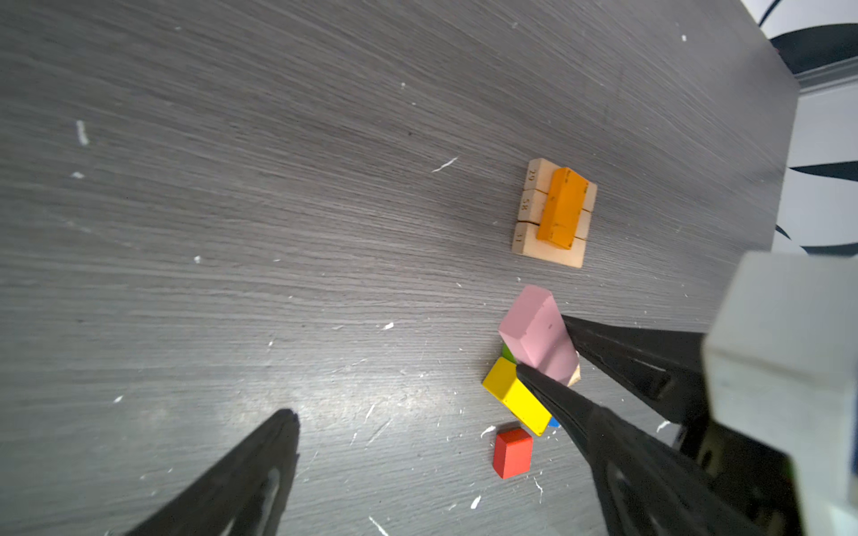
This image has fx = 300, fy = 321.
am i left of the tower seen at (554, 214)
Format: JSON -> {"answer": true}
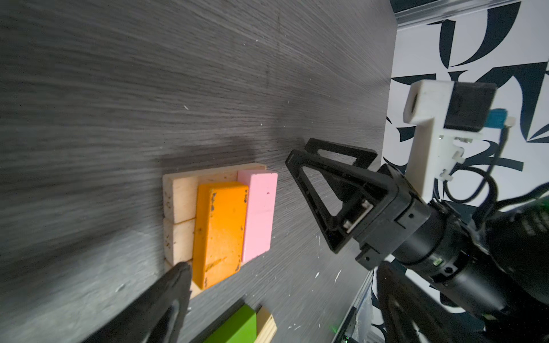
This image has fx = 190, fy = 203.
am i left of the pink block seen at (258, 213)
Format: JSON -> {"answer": false}
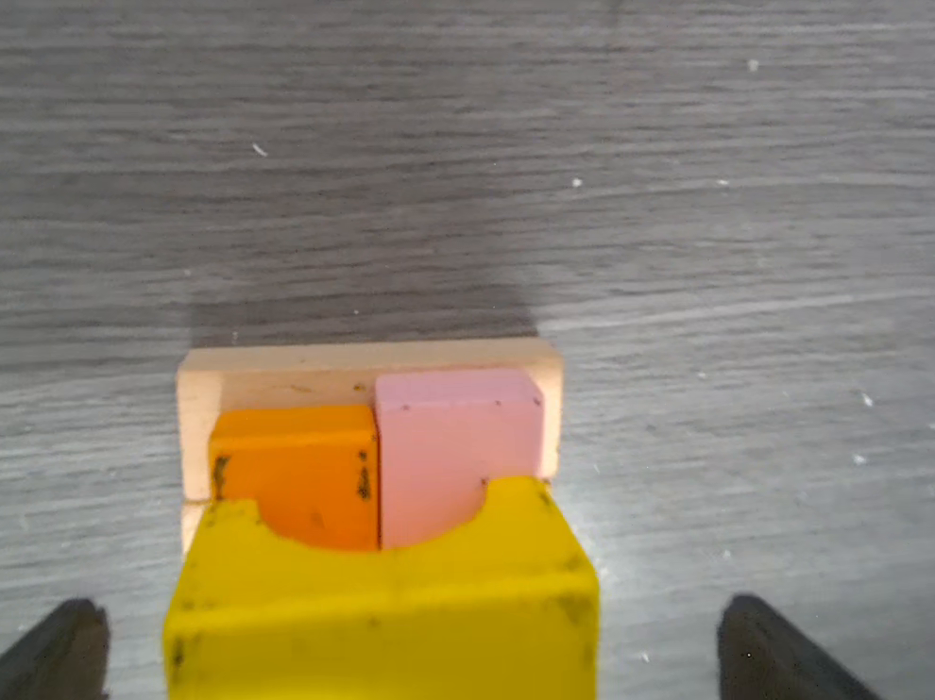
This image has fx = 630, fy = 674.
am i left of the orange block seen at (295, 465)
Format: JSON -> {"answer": false}
